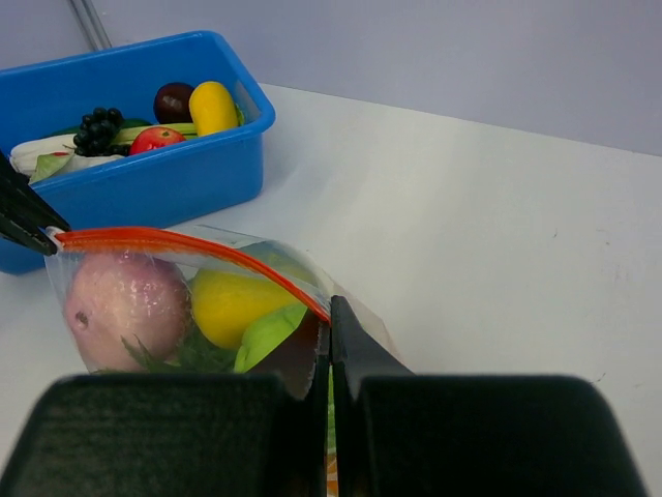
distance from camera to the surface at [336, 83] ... 27.9 inches
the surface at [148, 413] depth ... 1.3 inches
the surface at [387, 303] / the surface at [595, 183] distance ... 14.1 inches
